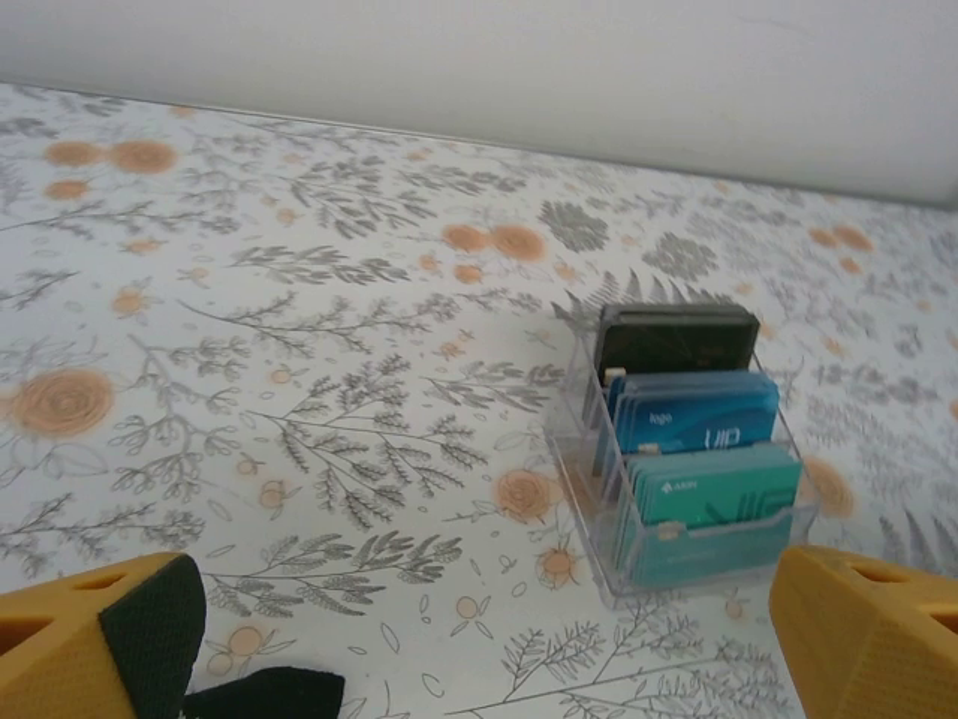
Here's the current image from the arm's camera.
Counting only the direction the gripper points, the black card at (677, 337) is ahead of the jaw tips by 0.199 metres.
For the fingertips to be even with the teal card at (711, 495), the arm must advance 0.149 metres.
The black card at (677, 337) lies to the gripper's right.
The along-axis distance from the fingertips to the blue card at (696, 415) works out to 0.174 metres.
